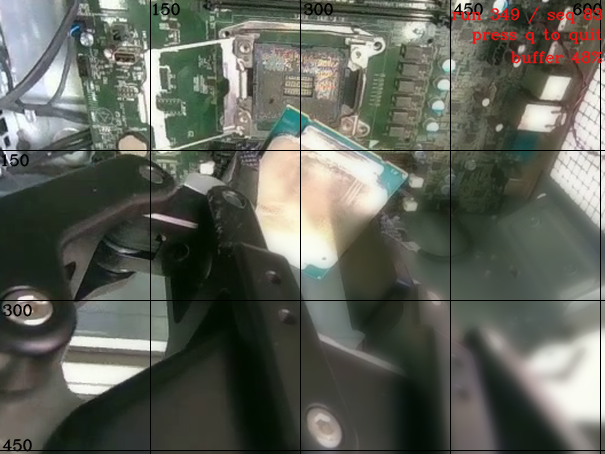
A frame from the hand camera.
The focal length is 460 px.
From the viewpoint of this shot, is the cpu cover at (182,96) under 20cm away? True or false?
false

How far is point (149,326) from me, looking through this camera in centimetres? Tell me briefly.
Roughly 23.1cm from the viewpoint.

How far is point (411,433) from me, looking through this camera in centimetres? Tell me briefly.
It's 7.8cm away.

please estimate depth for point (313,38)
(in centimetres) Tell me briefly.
That's 27.9cm.

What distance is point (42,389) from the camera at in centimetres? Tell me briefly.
Close to 5.9cm.

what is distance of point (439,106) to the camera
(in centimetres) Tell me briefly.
Estimated at 30.0cm.

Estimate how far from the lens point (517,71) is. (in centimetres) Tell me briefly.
29.6cm, roughly.

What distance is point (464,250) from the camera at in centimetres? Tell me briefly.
Around 31.8cm.

